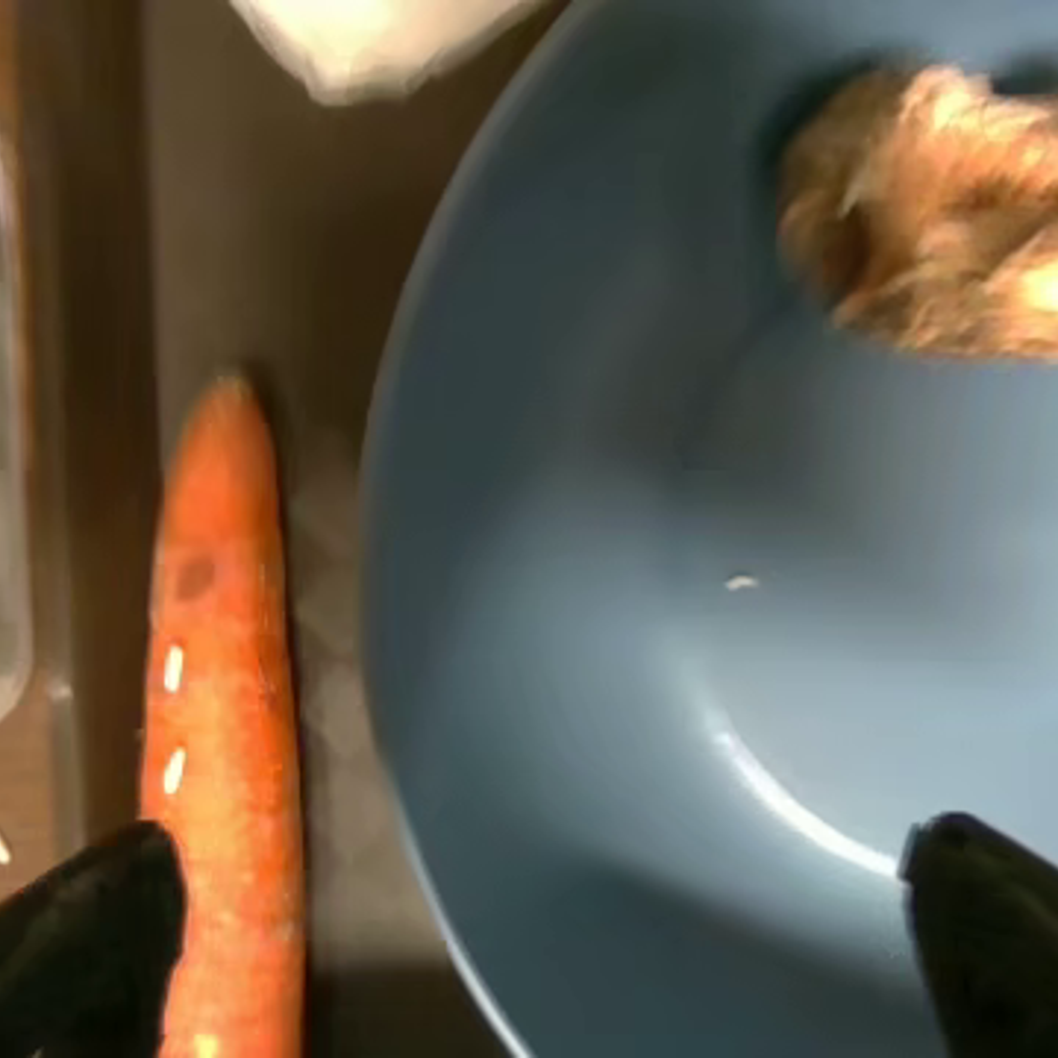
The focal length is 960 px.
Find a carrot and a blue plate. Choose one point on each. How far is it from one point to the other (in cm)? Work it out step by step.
Carrot: pixel (224, 736), depth ≈ 14.3 cm
Blue plate: pixel (812, 589), depth ≈ 16.2 cm
Offset across the image ≈ 9.6 cm
Depth offset = 16.2 - 14.3 = 1.9 cm
Straight-line distance = √(offset across the image² + depth offset²) = √(9.6² + 1.9²) = 9.8 cm
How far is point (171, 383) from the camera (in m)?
0.161
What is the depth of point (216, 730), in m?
0.143
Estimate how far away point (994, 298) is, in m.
0.136
